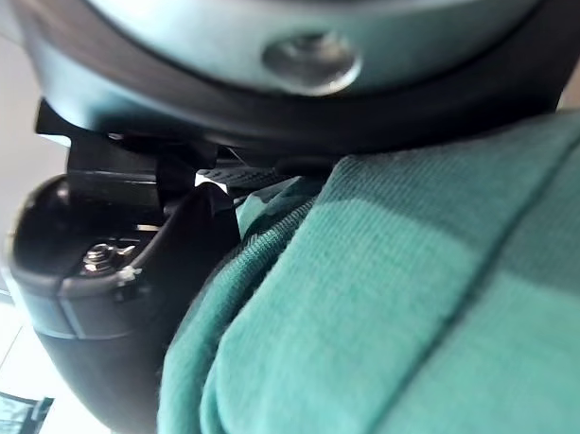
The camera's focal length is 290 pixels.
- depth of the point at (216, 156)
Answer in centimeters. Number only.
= 7.2
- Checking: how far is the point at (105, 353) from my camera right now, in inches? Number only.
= 2.7
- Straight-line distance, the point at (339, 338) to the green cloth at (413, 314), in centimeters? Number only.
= 1.3
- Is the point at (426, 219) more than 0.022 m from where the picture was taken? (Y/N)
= Y
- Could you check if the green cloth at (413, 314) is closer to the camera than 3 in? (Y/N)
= Y
